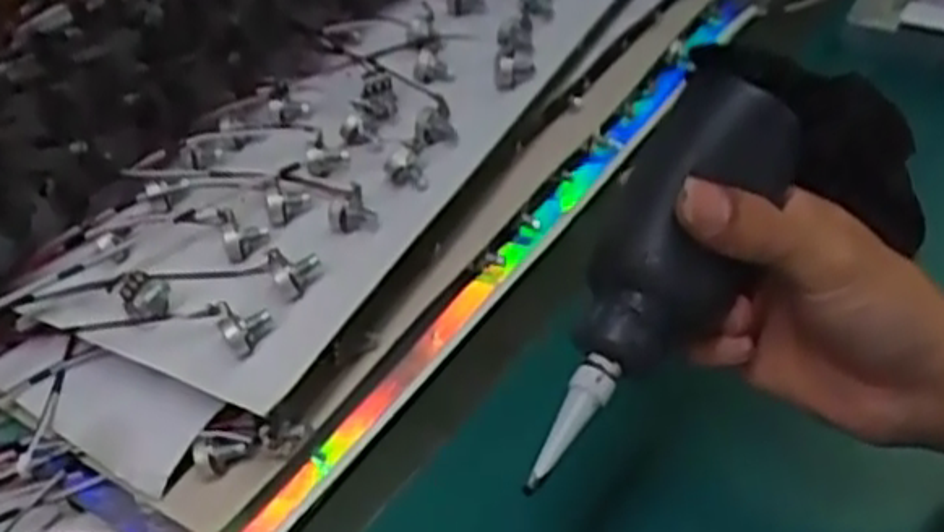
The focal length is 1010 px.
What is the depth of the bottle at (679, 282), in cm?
32.5
